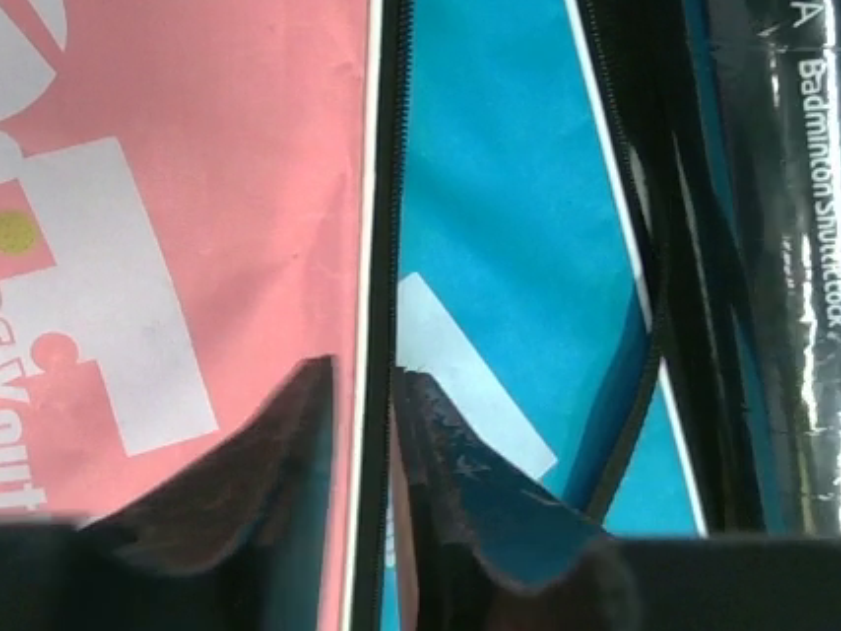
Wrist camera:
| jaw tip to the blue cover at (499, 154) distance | 4.2 inches |
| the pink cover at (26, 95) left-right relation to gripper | left |
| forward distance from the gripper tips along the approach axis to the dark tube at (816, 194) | 3.3 inches |
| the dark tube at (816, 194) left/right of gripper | right |
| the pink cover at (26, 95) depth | 7.4 inches |
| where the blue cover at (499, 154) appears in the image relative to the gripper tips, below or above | above |
